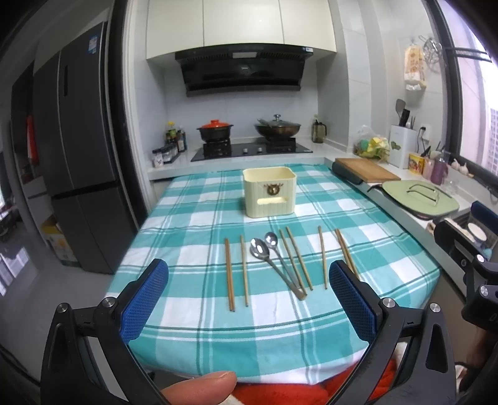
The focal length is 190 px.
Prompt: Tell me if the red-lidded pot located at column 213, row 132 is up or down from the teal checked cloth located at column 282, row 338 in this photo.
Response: up

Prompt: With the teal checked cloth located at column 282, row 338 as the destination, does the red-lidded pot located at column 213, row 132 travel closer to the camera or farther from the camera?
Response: closer

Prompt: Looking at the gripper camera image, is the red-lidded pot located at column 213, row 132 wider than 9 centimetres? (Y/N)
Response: Y

